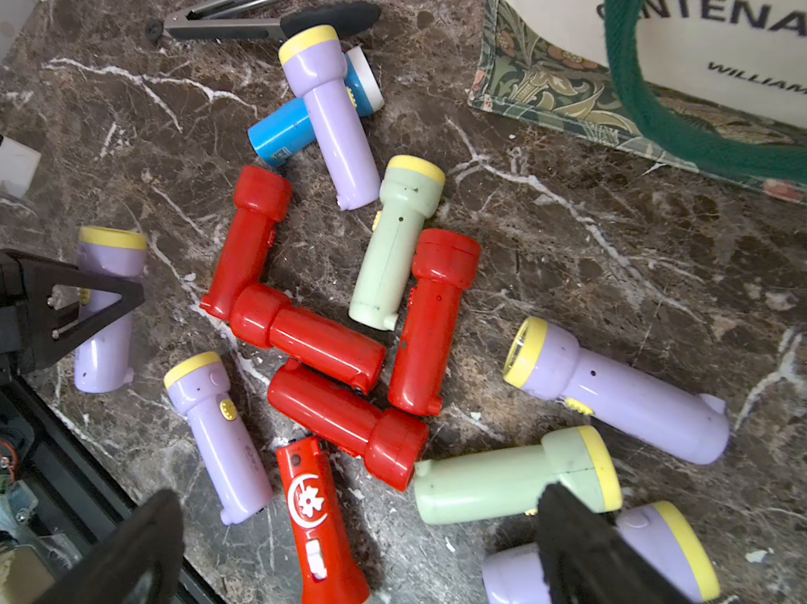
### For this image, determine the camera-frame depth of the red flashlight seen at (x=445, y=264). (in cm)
27.2 centimeters.

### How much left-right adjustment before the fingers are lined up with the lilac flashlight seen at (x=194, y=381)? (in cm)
Left: 12.9 centimeters.

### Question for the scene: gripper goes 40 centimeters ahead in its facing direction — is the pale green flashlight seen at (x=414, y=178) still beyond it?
No.

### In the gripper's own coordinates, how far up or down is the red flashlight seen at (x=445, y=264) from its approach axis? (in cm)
Down: 2.2 centimeters.

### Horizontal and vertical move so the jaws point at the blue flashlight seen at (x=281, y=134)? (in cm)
Left: 6.9 centimeters / up: 4.5 centimeters.

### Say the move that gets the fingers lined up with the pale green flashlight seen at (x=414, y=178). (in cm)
Right: 3.7 centimeters / up: 2.5 centimeters.

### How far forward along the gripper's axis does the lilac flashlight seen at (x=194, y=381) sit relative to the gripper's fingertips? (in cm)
17.8 centimeters.

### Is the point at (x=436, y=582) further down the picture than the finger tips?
Yes.

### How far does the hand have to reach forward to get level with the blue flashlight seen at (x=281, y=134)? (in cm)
28.9 centimeters.

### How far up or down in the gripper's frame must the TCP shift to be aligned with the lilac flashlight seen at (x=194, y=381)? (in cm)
Down: 11.0 centimeters.

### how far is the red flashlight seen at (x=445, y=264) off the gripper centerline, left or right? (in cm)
Right: 5.7 centimeters.

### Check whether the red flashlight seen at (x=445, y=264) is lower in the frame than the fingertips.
No.

